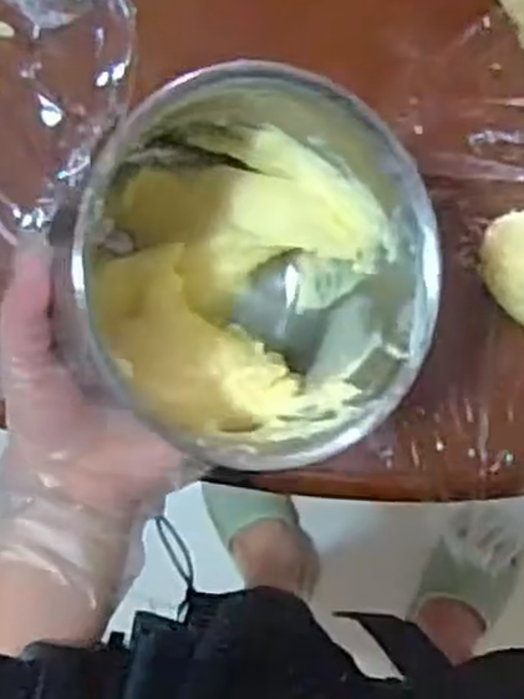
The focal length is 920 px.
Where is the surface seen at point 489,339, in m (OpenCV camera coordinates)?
(0.122, -0.005, 0.501)

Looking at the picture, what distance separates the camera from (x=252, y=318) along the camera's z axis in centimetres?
42.4

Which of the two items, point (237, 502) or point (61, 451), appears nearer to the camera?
point (61, 451)

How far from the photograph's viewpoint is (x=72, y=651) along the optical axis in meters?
0.363

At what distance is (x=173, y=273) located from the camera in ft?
1.197

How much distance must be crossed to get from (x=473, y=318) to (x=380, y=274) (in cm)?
15.2

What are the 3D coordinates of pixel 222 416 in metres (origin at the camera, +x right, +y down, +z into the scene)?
(-0.015, 0.026, 0.348)

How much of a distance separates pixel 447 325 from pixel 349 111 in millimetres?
200

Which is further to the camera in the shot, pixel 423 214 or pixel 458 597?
pixel 458 597

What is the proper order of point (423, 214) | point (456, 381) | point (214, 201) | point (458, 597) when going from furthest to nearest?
1. point (458, 597)
2. point (456, 381)
3. point (214, 201)
4. point (423, 214)

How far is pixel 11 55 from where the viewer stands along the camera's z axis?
0.530 metres

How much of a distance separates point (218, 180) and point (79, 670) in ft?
0.684

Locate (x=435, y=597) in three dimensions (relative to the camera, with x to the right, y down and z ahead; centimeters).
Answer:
(21.4, 30.8, 114.5)

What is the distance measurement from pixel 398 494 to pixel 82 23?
32.1cm

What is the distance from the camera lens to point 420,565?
119.6 cm

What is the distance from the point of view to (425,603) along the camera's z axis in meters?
1.145

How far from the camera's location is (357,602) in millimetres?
1201

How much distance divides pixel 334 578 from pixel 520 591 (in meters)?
0.235

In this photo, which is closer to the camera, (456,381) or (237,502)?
(456,381)

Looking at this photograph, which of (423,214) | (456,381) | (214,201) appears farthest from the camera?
(456,381)

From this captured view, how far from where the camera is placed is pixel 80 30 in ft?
1.731

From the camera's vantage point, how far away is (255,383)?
36.0cm

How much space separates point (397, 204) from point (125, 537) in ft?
0.587
